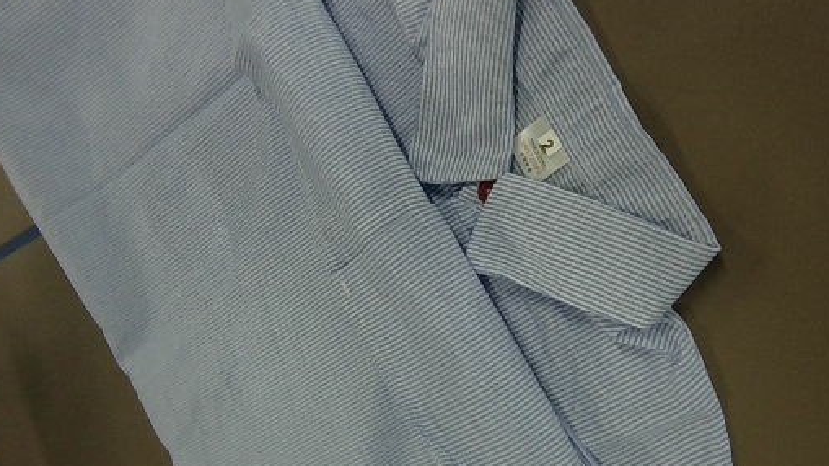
The span of the small white tag @ (543, 149) from edge to edge is 2.2 cm.
Measured from the camera, the shirt @ (259, 360) is 43.7 cm away.
